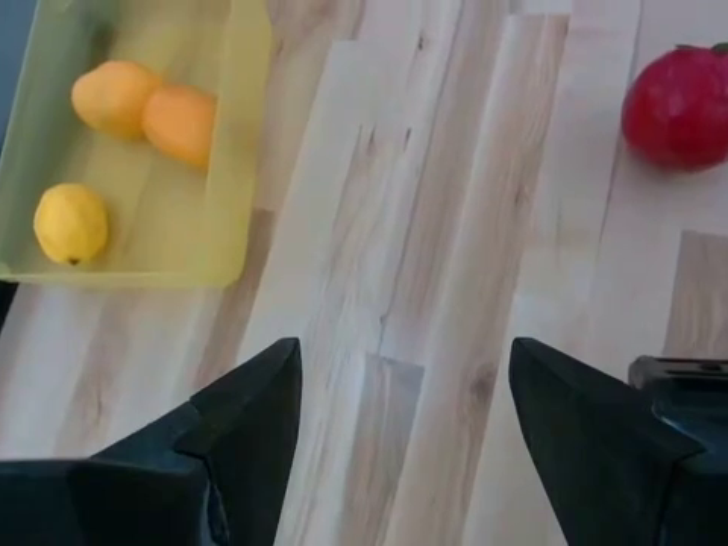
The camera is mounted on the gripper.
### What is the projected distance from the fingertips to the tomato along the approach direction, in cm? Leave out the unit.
16.7

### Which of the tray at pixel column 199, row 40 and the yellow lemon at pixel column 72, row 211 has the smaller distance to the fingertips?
yellow lemon

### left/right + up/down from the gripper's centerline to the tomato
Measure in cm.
right: 15.9 / up: 5.7

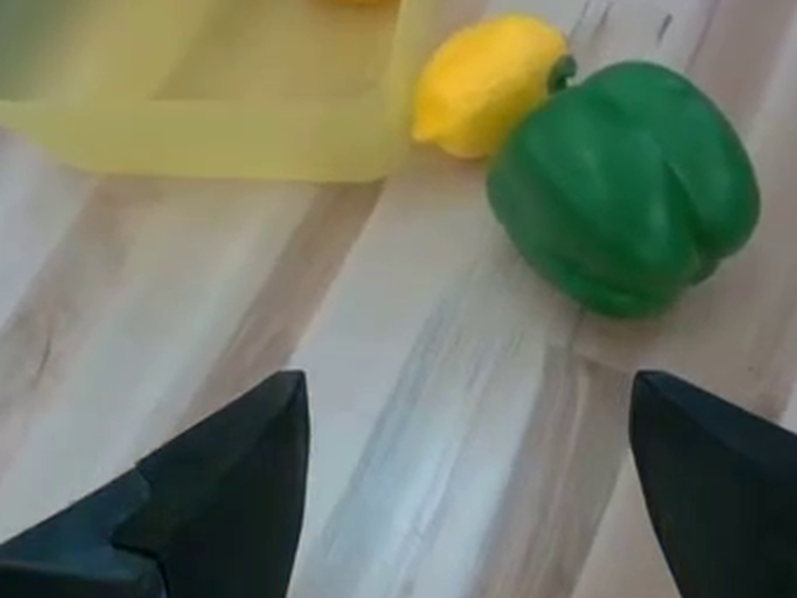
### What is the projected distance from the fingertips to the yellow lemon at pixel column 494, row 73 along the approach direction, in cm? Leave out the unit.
20.2

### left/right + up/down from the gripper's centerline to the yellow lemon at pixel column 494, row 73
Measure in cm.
right: 2.5 / up: 3.1

